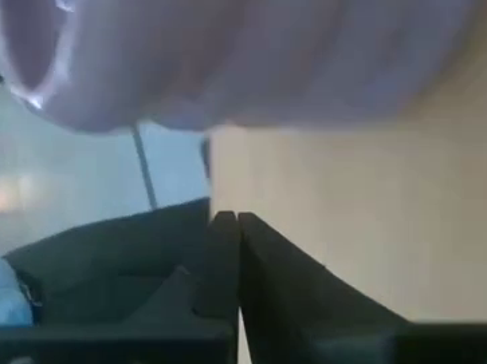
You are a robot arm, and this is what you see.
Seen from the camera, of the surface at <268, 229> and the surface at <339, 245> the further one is the surface at <339, 245>.
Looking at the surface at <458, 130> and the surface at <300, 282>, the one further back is the surface at <458, 130>.
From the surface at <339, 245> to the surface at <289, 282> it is 97 mm.
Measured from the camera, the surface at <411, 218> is 143 mm away.
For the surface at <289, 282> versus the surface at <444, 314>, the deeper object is the surface at <444, 314>.
